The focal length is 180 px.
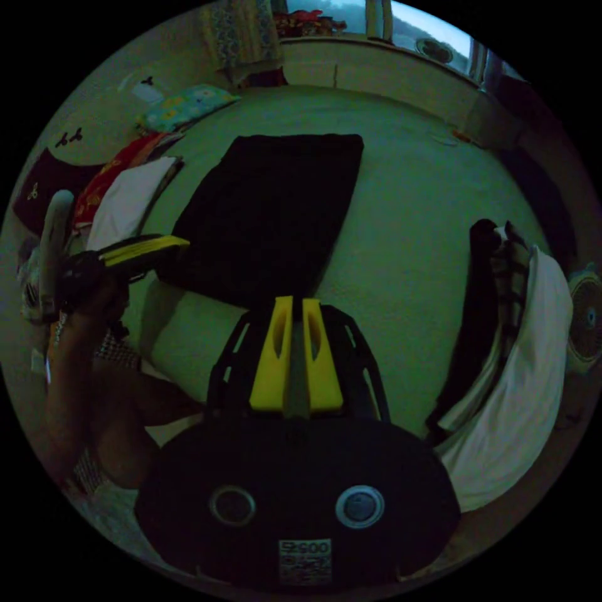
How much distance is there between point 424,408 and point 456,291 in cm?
21.3

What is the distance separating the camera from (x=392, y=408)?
0.734ft

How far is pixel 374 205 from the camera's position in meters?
0.304

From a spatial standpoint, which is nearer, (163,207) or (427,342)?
(427,342)

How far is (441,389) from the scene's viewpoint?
21.7 cm

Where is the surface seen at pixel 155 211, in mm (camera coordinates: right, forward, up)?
(-441, 375, 285)

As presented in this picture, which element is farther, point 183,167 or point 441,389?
point 183,167

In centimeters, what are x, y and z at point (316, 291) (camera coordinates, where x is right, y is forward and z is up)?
(2.2, 27.5, 2.2)

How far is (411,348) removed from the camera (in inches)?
9.44

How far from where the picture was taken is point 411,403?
220mm

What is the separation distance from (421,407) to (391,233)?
0.307m

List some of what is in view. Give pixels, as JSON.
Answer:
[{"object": "black short sleeve", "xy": [269, 213]}]

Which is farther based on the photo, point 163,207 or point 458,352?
point 163,207

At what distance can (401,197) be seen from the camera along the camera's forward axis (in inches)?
12.01

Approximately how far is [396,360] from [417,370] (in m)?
0.042

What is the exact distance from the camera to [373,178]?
12.71 inches

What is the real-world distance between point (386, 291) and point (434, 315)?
9.6 centimetres

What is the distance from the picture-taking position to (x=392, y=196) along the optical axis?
307mm
